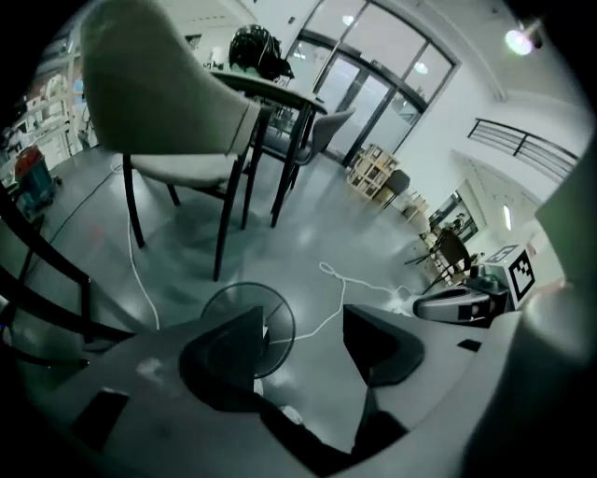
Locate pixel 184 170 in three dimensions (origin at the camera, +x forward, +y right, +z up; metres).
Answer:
(0.301, -0.323, 0.189)

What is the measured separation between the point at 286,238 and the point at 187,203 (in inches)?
26.86

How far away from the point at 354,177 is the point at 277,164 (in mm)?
1566

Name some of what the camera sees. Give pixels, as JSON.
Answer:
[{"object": "dark table", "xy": [270, 89]}, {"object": "grey chair", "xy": [158, 103]}, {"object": "bin", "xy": [279, 322]}]

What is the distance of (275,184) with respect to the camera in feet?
4.330

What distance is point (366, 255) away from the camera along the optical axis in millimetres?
1211

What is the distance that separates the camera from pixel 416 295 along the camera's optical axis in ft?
3.834

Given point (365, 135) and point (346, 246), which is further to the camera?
point (365, 135)

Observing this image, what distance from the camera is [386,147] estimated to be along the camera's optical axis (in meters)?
3.035

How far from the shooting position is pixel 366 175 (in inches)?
93.75

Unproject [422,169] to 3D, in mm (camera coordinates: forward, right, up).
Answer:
(2832, 3172, 1833)

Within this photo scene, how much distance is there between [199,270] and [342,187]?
2.259 m

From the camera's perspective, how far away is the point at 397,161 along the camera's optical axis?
6.781 feet

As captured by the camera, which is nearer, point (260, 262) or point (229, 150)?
point (229, 150)

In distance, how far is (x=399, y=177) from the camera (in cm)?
219.9

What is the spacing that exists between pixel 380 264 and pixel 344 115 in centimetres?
120.2

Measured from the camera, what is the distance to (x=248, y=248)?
2.453 ft

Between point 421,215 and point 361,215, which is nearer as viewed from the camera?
point 361,215
